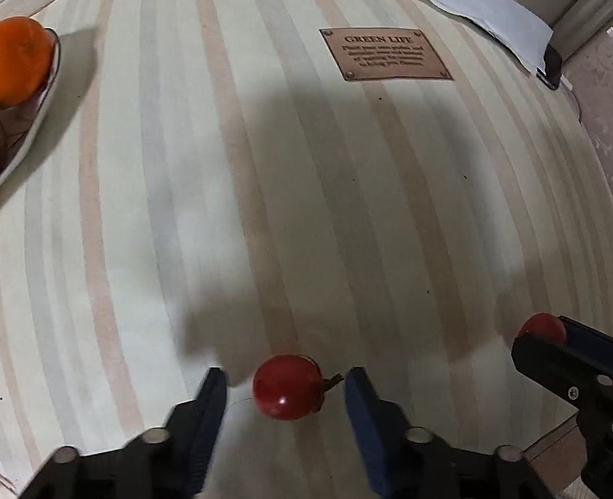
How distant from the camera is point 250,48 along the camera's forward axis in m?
0.154

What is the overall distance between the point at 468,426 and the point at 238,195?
158mm

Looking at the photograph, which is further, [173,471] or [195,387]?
[195,387]

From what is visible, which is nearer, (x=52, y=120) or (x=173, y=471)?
(x=173, y=471)

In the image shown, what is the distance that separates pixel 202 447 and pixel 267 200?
0.332ft

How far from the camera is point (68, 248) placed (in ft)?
0.420

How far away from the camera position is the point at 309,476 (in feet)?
0.385

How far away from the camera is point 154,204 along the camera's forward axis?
0.135m

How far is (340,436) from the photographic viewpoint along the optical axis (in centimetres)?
12.2

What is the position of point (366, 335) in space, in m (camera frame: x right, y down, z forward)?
(0.026, 0.036, 0.131)

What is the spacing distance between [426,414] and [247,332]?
0.301 feet

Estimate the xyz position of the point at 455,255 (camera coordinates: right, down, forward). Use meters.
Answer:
(0.072, 0.001, 0.141)

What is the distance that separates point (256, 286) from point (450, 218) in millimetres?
97

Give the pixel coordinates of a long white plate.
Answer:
(16, 157)

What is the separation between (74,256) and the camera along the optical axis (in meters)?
0.128

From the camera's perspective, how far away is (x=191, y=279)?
0.426 feet

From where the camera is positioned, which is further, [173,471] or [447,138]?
[447,138]

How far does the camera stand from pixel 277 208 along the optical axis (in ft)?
0.452
